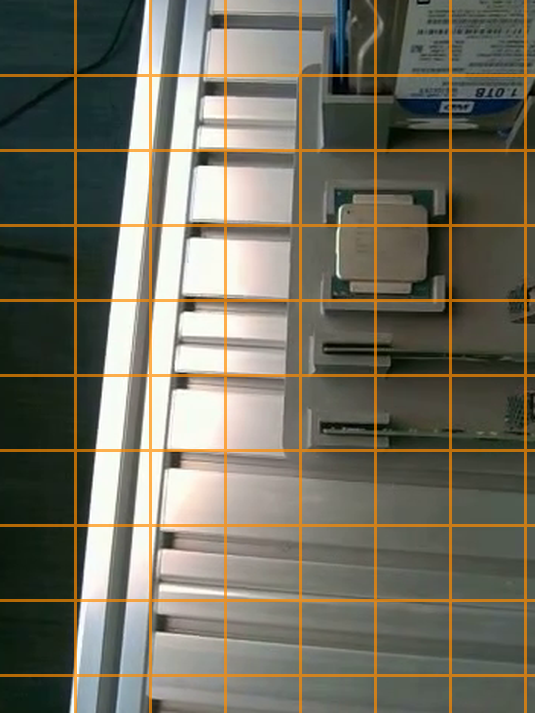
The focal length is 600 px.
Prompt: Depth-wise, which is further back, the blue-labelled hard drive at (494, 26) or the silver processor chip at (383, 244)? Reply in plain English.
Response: The silver processor chip sits farther back.

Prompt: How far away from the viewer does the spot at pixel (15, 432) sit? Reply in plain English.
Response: The depth is 1221 millimeters.

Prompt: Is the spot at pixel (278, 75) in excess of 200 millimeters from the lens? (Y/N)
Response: Y

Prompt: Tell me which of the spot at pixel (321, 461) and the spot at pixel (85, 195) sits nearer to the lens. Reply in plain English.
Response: The spot at pixel (321, 461) is closer to the camera.

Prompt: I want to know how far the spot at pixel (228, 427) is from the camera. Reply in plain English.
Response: Somewhere near 300 millimeters.

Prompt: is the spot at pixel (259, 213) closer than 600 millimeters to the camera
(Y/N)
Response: Y

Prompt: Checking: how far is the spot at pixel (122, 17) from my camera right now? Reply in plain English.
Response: I'd say 1358 millimeters.

